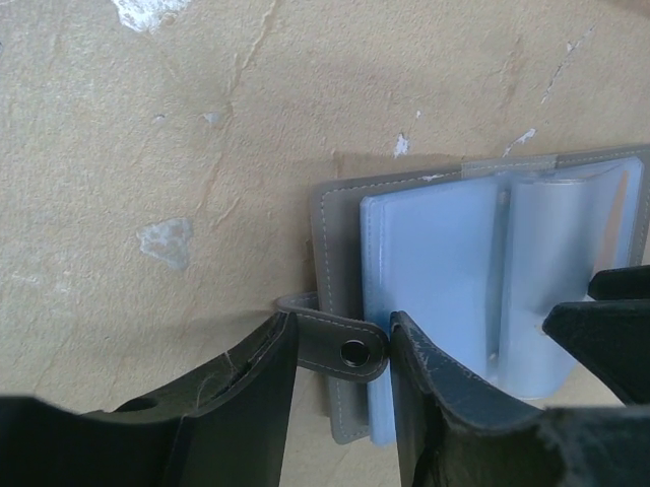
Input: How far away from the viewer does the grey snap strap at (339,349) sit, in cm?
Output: 14.3 cm.
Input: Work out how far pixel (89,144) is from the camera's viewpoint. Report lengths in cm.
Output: 13.1 cm.
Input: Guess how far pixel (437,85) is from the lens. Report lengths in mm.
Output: 151 mm.
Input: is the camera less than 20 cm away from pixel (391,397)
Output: Yes.
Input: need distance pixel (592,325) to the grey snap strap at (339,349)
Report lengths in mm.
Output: 85 mm.
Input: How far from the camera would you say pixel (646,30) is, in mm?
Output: 166 mm.
